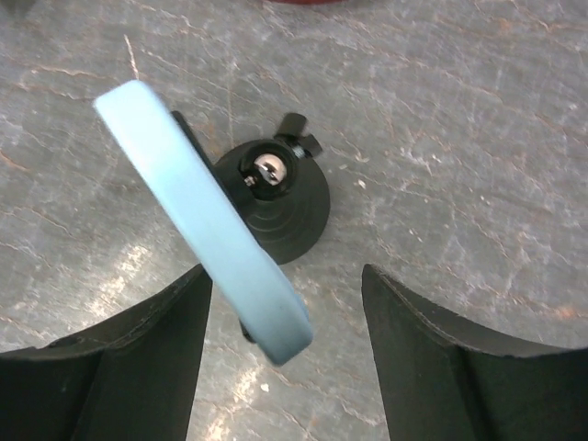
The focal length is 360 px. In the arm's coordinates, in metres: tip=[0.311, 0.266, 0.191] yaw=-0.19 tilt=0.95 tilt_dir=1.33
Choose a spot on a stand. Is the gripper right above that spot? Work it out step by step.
Stand: at (294, 221)
Spot straight below the gripper: (277, 261)
Gap right in the image ≈ 0.015 m
Gap up in the image ≈ 0.033 m
Image right, in the arm's axes = (cos(yaw), sin(yaw)) = (cos(-0.19), sin(-0.19)) = (0.982, -0.189)
Image up, in the arm's axes = (-sin(yaw), cos(yaw)) = (0.189, 0.982)
Move = gap right × image right + gap up × image up = 0.015 × (0.982, -0.189) + 0.033 × (0.189, 0.982) = (0.021, 0.030) m
Target = tip + move = (0.311, 0.266) + (0.021, 0.030) = (0.332, 0.296) m
Length of the move = √(0.021² + 0.030²) = 0.037 m
Lined up (within 0.02 m)? 0.037 ≥ 0.02, so no
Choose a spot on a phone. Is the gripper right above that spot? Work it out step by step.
Phone: at (197, 211)
Spot straight below the gripper: (277, 261)
Gap right in the image ≈ -0.027 m
Gap up in the image ≈ 0.018 m
Image right, in the arm's axes = (cos(yaw), sin(yaw)) = (cos(-0.19), sin(-0.19)) = (0.982, -0.189)
Image up, in the arm's axes = (-sin(yaw), cos(yaw)) = (0.189, 0.982)
Move = gap right × image right + gap up × image up = -0.027 × (0.982, -0.189) + 0.018 × (0.189, 0.982) = (-0.023, 0.023) m
Target = tip + move = (0.311, 0.266) + (-0.023, 0.023) = (0.288, 0.289) m
Length of the move = √((-0.023)² + 0.023²) = 0.033 m
Lined up (within 0.02 m)? 0.033 ≥ 0.02, so no
